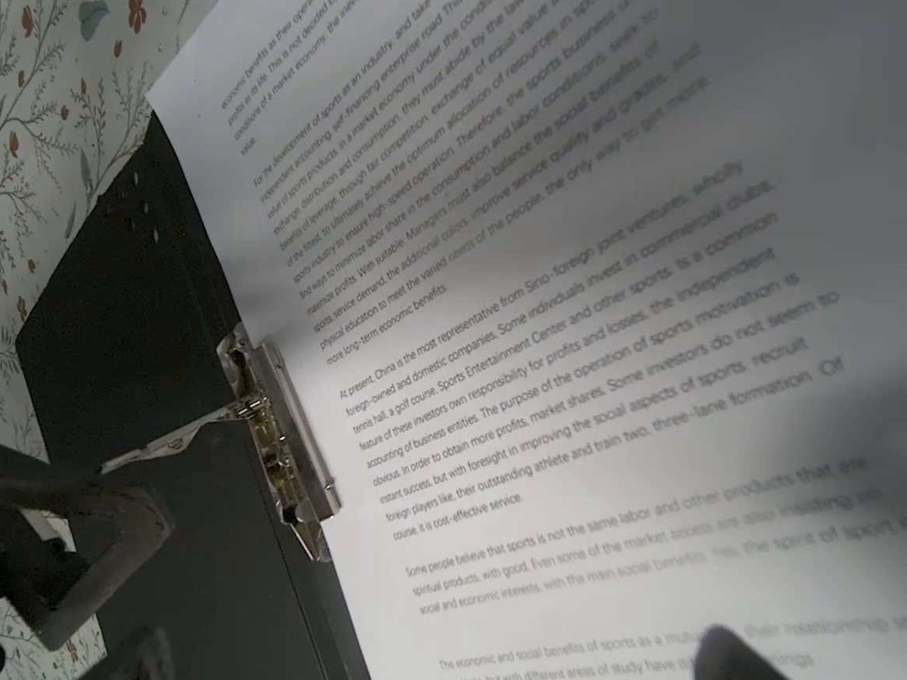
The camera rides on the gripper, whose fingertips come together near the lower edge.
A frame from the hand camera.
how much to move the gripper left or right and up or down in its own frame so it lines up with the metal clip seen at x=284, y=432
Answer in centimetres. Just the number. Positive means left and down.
[6.0, 3.6]
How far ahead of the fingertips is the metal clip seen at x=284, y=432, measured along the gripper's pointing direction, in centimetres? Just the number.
12.0
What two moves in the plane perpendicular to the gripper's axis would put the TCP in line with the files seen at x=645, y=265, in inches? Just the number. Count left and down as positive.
[-2.2, -1.8]
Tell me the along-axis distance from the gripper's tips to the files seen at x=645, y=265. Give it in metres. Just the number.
0.067
